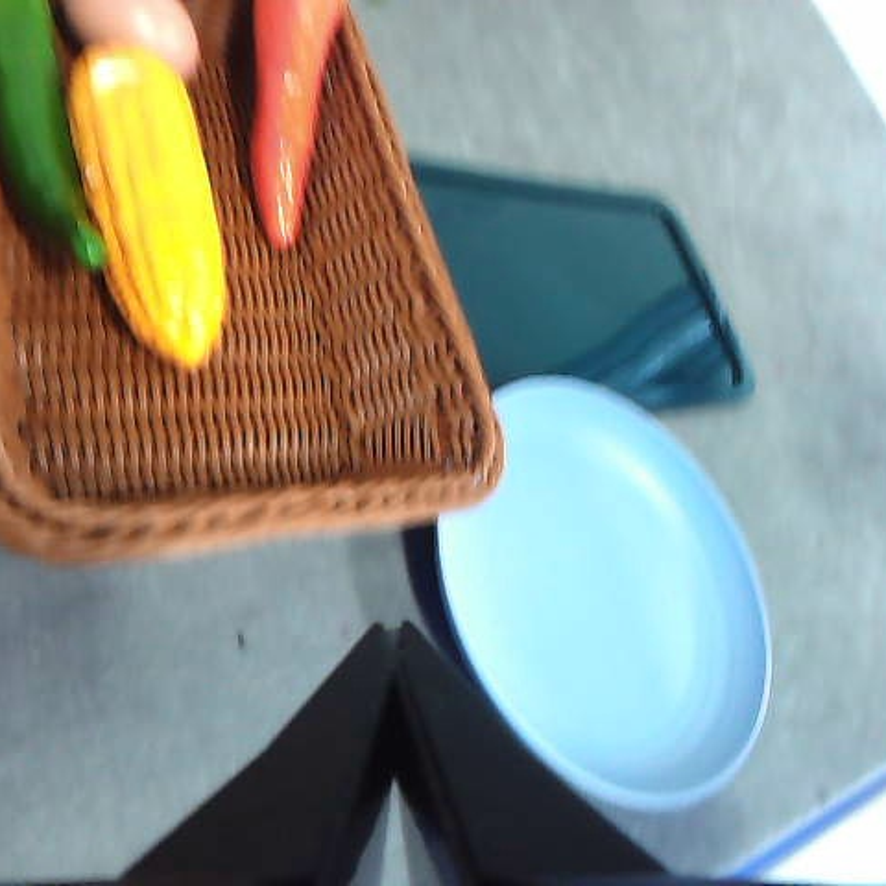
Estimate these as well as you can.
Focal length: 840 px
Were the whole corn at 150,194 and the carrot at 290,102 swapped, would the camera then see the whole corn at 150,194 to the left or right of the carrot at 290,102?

right

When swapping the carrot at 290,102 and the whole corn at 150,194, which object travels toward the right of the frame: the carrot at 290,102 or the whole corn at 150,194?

the whole corn

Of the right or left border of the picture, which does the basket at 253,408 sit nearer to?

left

